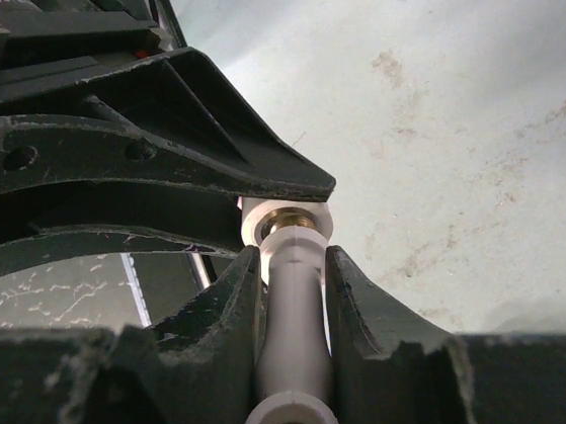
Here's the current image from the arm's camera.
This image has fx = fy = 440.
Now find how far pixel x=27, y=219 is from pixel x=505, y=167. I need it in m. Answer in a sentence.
Between pixel x=505, y=167 and pixel x=27, y=219, the distance is 0.324m.
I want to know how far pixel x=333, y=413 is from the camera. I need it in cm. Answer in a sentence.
Looking through the camera, pixel x=333, y=413 is about 9.7cm away.
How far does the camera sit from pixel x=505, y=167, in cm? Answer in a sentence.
The distance from the camera to pixel x=505, y=167 is 33.4cm.
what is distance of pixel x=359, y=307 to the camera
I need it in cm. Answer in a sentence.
Measured from the camera, pixel x=359, y=307 is 9.1cm away.
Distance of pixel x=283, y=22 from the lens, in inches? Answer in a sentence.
The depth of pixel x=283, y=22 is 16.5in.
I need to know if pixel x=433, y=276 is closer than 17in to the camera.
yep
